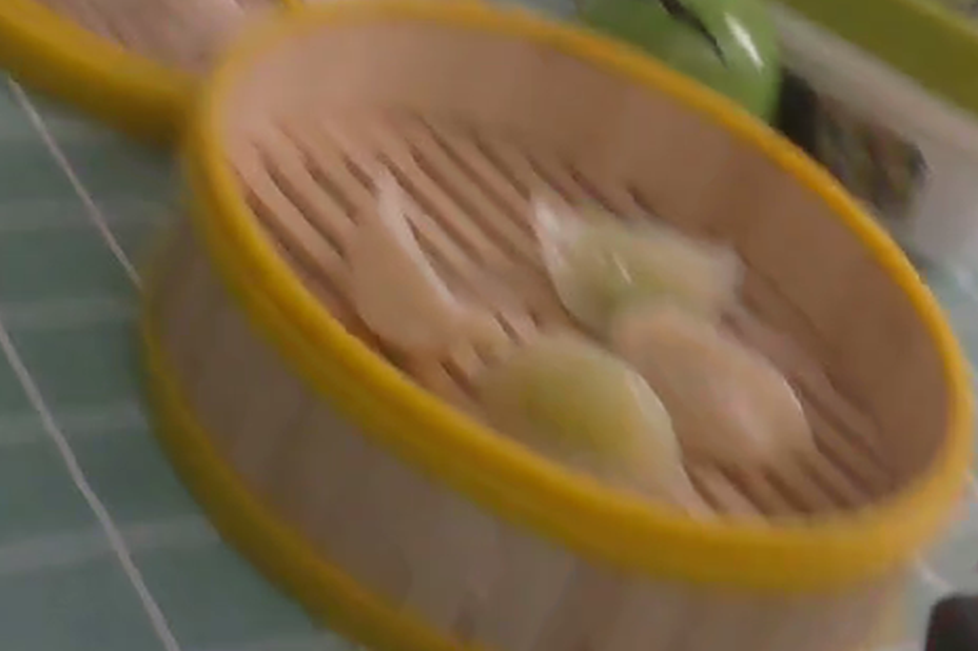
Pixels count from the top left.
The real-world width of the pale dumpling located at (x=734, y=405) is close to 30 mm.
